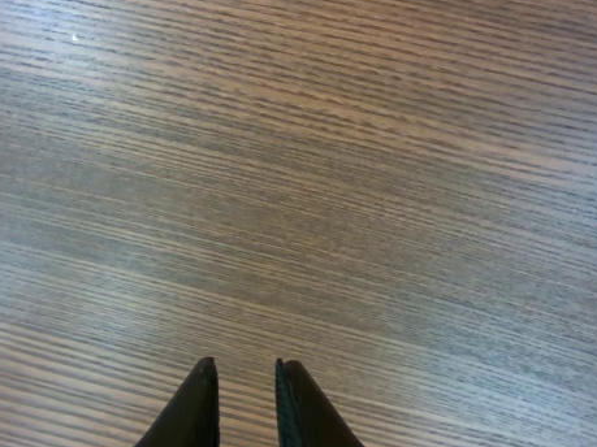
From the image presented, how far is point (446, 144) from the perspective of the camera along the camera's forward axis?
172mm

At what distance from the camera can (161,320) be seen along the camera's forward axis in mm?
198

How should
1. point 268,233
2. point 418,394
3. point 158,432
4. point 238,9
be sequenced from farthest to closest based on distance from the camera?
point 418,394
point 268,233
point 238,9
point 158,432

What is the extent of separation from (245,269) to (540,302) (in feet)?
0.42

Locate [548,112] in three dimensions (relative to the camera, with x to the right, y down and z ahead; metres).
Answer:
(0.094, -0.042, 0.168)

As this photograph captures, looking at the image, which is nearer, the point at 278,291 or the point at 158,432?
the point at 158,432

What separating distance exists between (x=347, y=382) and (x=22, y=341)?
16.6 cm

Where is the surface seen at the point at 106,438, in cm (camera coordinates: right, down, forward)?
(-10.6, 11.9, 22.1)

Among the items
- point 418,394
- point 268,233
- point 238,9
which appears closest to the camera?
point 238,9

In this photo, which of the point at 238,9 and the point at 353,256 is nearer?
the point at 238,9

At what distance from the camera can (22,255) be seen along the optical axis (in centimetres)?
18.9

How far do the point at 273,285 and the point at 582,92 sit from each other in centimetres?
14.1

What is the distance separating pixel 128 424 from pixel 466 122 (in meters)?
0.22

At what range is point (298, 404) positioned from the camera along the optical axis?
0.228ft

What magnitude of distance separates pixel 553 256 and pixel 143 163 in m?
0.18

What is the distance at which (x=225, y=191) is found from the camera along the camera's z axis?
7.05 inches

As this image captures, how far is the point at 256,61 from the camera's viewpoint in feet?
0.54

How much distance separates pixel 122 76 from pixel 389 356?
0.560 ft

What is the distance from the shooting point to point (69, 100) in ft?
0.55

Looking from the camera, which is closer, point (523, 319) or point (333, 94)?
point (333, 94)

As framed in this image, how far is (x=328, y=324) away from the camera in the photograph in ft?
0.65

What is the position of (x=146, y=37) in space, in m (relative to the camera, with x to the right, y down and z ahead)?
(-0.060, -0.074, 0.161)

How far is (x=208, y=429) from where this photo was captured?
7.0cm
